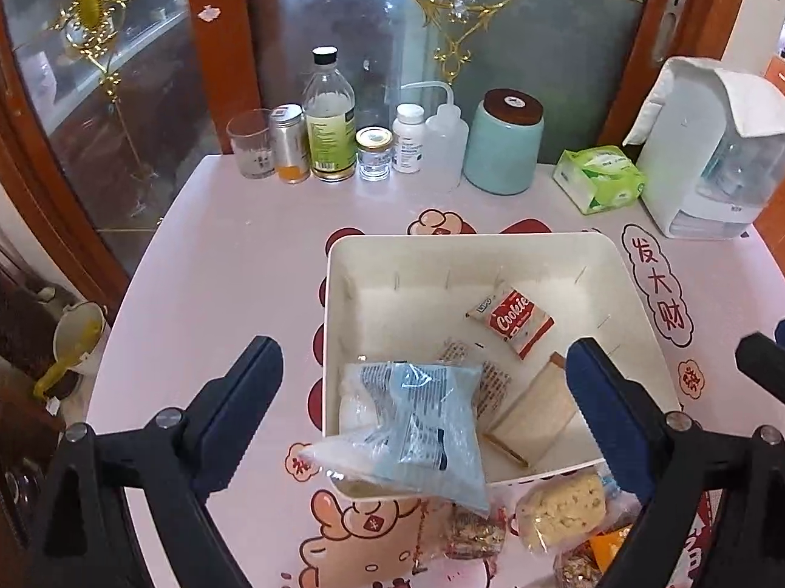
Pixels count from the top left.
For the white bin seen at [399, 295], the stationary target, which direction must the green tissue pack seen at [598, 180] be moved horizontally in the image? Return JSON. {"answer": "left"}
In the wrist camera image, does the pink printed cloth seen at [234, 264] need to be moved right or left to be at the white bin seen at [399, 295]? Return JSON. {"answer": "right"}
When the green tissue pack seen at [598, 180] is moved to the white appliance seen at [723, 141], does it go right or left in the photo? Return JSON. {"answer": "right"}
